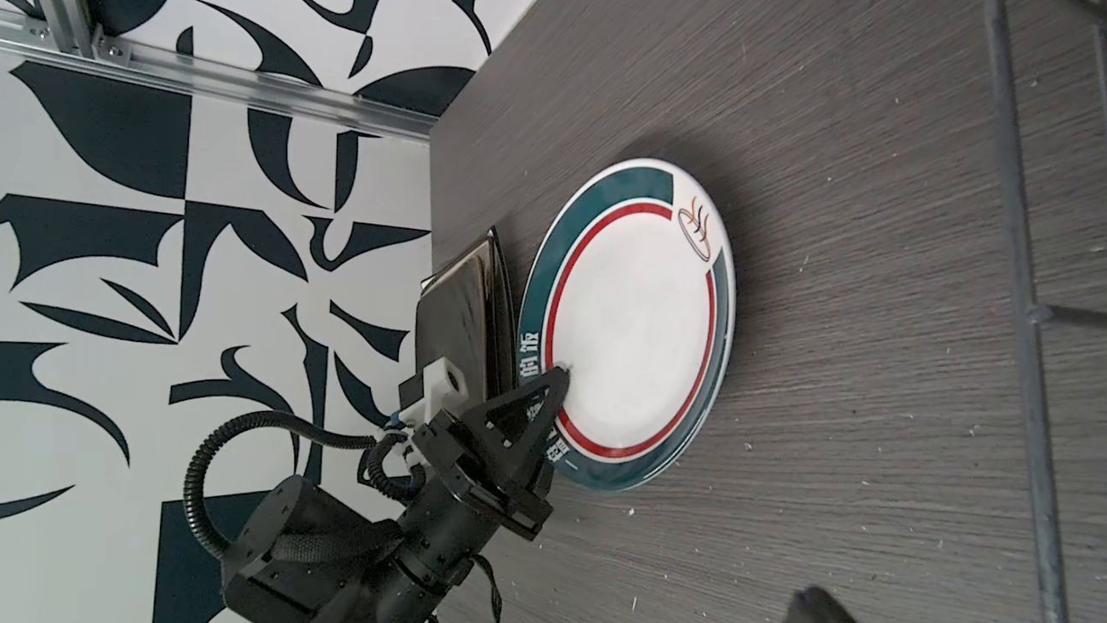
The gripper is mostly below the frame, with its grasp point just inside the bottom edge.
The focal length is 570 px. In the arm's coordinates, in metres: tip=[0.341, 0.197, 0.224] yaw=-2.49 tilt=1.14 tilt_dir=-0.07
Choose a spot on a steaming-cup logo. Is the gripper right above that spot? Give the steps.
Steaming-cup logo: pixel (696, 221)
Going straight down, the gripper lands at: (1081, 495)
Offset right in the image ≈ -0.157 m
Offset up in the image ≈ 0.129 m
Image right, in the arm's axes = (cos(yaw), sin(yaw)) = (cos(-2.49), sin(-2.49)) = (-0.795, -0.606)
Image up, in the arm's axes = (-sin(yaw), cos(yaw)) = (0.606, -0.795)
Move = offset right × image right + offset up × image up = -0.157 × (-0.795, -0.606) + 0.129 × (0.606, -0.795) = (0.203, -0.007) m
Target = tip + move = (0.341, 0.197) + (0.203, -0.007) = (0.544, 0.190) m
Length of the move = √(0.203² + (-0.007)²) = 0.203 m
Lined up (within 0.02 m)? 0.203 ≥ 0.02, so no
